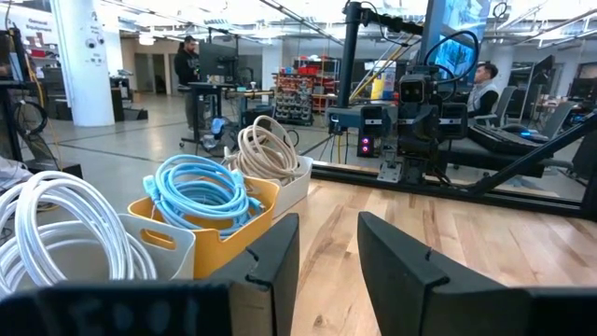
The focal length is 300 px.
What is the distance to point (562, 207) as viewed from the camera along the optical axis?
0.526m

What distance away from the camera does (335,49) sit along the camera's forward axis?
439.8cm

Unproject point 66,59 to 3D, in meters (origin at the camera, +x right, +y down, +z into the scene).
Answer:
(-2.867, -1.386, 3.654)

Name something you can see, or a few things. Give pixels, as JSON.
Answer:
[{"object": "blue cable", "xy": [201, 190]}]

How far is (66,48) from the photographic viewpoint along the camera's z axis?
3621mm

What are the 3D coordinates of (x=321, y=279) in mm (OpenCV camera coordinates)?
(24, 127, 359)

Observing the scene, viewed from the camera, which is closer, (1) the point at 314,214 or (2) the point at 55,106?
(1) the point at 314,214

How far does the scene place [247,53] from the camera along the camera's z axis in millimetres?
4557

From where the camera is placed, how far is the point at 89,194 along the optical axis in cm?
30.8

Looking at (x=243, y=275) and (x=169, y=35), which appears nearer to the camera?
(x=243, y=275)

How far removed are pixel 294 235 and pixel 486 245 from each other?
43.7cm

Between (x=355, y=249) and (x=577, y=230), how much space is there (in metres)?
0.360

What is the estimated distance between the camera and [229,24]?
444.3 cm

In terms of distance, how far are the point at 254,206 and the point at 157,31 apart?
5143 millimetres

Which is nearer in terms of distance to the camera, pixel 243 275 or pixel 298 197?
pixel 243 275

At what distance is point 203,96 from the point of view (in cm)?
361.1

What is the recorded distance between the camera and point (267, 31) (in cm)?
441.1

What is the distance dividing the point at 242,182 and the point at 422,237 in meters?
0.279
